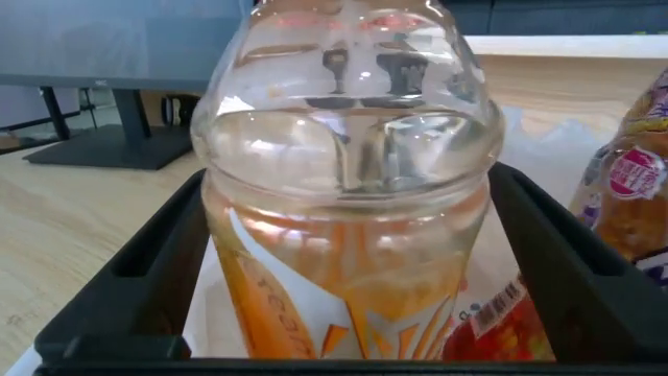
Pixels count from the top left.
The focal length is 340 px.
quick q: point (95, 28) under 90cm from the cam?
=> yes
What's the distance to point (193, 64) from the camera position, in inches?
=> 20.8in
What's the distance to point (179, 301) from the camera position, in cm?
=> 8.8cm
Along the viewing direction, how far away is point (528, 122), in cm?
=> 49.1cm
